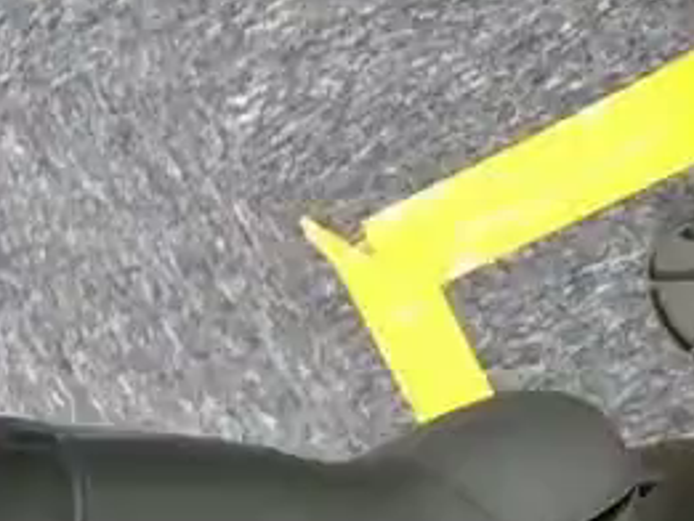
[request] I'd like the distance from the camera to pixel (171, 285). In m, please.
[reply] Roughly 0.90 m from the viewpoint.
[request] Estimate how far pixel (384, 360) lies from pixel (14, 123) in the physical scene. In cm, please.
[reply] They're about 33 cm apart.
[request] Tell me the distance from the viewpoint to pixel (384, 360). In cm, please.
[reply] Estimated at 84 cm.
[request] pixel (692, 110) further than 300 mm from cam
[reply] Yes
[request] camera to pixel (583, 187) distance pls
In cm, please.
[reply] Looks like 73 cm.
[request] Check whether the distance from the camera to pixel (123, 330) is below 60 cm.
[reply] No
